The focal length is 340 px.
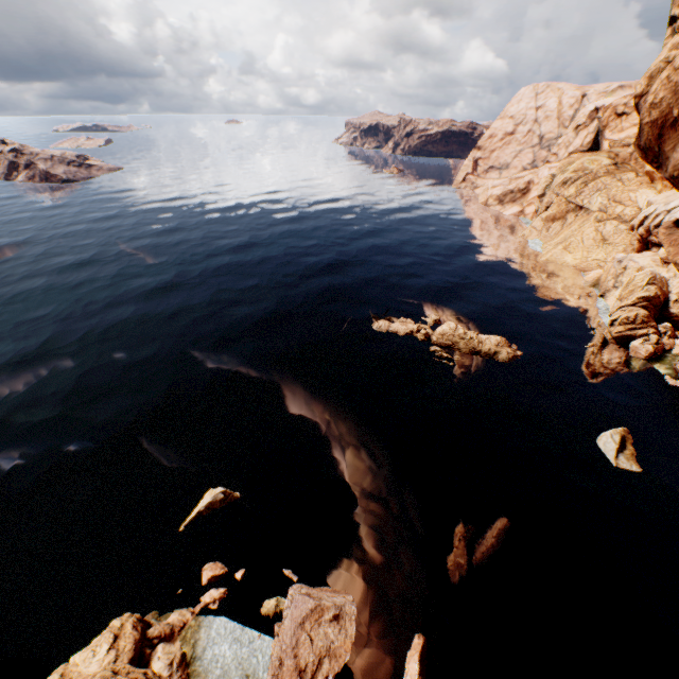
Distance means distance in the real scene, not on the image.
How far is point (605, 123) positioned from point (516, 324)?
65511mm

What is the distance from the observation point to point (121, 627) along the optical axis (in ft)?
59.3

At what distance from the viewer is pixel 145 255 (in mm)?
62844

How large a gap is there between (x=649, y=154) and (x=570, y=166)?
221 feet

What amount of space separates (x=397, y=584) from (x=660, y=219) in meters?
61.6

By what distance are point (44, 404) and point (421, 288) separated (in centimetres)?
4857

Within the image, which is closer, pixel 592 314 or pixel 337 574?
pixel 337 574

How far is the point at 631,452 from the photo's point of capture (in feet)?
95.8

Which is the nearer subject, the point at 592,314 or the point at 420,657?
the point at 420,657

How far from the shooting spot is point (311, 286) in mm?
53375

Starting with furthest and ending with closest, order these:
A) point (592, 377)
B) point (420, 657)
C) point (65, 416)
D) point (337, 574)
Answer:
point (592, 377)
point (65, 416)
point (337, 574)
point (420, 657)

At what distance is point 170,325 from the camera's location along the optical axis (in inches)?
1743

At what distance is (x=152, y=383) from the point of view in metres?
35.4

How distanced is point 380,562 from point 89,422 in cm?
2801

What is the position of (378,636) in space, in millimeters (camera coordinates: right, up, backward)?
(2190, -16773, -19203)

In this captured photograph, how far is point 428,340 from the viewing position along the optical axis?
42000 millimetres

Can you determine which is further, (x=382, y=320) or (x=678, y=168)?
(x=382, y=320)

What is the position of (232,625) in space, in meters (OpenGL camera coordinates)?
(-6.12, -16.41, -19.48)

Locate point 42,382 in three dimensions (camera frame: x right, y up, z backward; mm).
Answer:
(-30898, -4477, -35375)

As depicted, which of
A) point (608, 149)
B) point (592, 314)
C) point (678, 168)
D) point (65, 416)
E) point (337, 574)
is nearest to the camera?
point (678, 168)

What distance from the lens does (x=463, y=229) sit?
252 ft

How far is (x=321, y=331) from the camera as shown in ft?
143

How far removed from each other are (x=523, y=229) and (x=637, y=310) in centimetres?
4406
